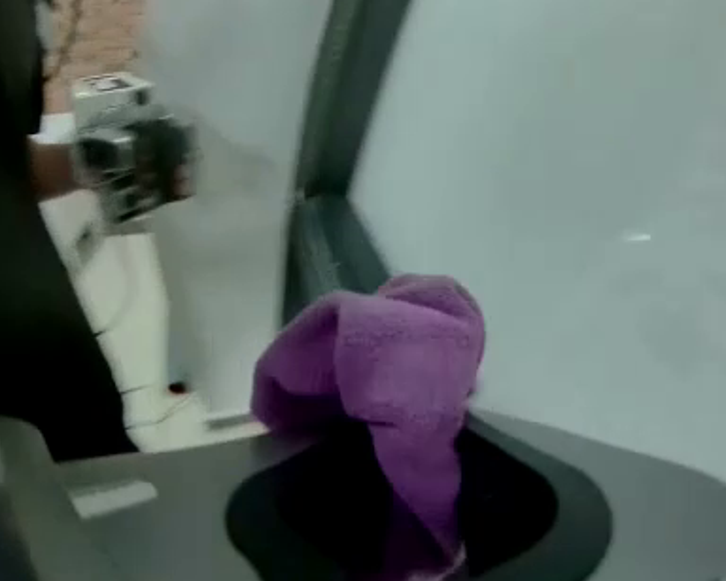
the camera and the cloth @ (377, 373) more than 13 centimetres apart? no
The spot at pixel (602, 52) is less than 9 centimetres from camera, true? no
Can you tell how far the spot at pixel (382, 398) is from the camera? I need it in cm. about 7.7 centimetres
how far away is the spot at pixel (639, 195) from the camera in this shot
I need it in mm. about 128 millimetres
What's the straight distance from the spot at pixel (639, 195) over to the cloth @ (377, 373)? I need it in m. about 0.203 metres
